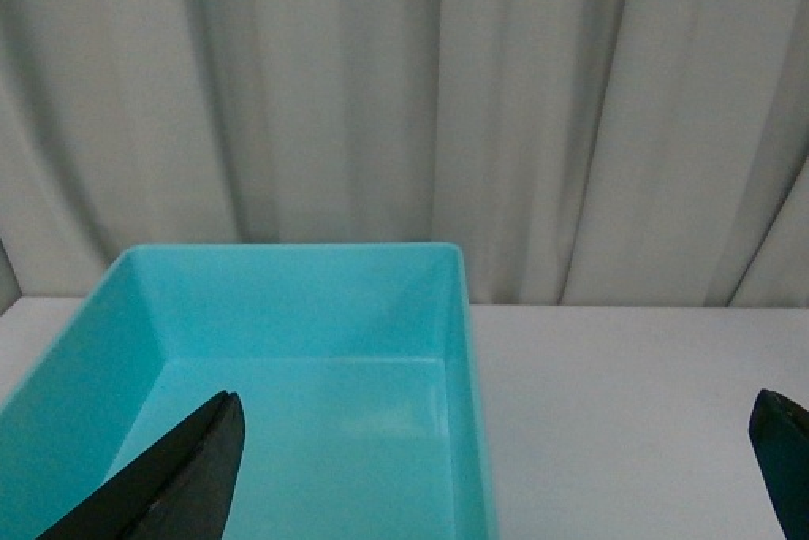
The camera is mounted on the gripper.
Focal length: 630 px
(1) Find: distance between gripper tips and the turquoise open bin at (148, 352). A rough figure will do.
Solution: 427 mm
